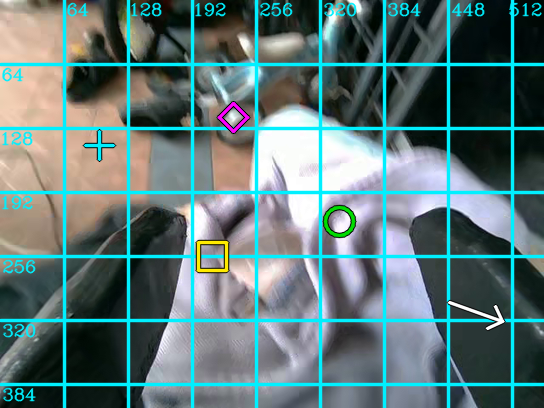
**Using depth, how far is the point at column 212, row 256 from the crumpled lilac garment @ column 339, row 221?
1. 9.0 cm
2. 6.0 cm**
2. 6.0 cm

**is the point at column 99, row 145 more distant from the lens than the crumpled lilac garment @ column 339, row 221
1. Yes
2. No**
1. Yes

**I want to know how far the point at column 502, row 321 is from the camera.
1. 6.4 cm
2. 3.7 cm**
1. 6.4 cm

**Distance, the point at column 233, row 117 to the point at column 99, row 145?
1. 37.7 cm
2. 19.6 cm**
1. 37.7 cm

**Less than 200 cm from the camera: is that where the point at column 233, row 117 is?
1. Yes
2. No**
1. Yes

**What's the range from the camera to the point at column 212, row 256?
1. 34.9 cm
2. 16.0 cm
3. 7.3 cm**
2. 16.0 cm

